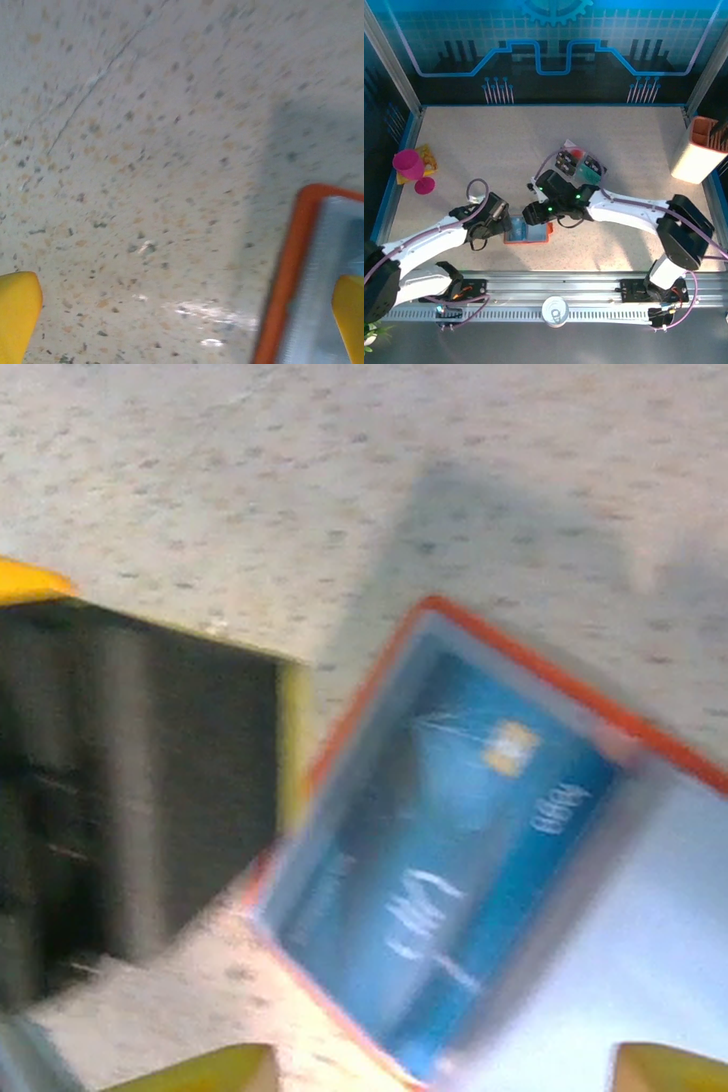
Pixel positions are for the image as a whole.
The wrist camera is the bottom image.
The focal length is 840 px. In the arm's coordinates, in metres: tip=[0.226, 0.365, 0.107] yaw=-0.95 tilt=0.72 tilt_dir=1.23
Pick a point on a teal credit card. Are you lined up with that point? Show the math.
Teal credit card: at (430, 875)
Going straight down, the gripper lands at: (636, 987)
Gap right in the image ≈ -0.048 m
Gap up in the image ≈ 0.023 m
Image right, in the arm's axes = (cos(yaw), sin(yaw)) = (cos(-0.95), sin(-0.95)) = (0.582, -0.813)
Image up, in the arm's axes = (-sin(yaw), cos(yaw)) = (0.813, 0.582)
Move = gap right × image right + gap up × image up = -0.048 × (0.582, -0.813) + 0.023 × (0.813, 0.582) = (-0.009, 0.052) m
New position = tip + move = (0.226, 0.365) + (-0.009, 0.052) = (0.217, 0.417) m
Length of the move = √((-0.009)² + 0.052²) = 0.053 m
Lined up (within 0.02 m)? 0.053 ≥ 0.02, so no
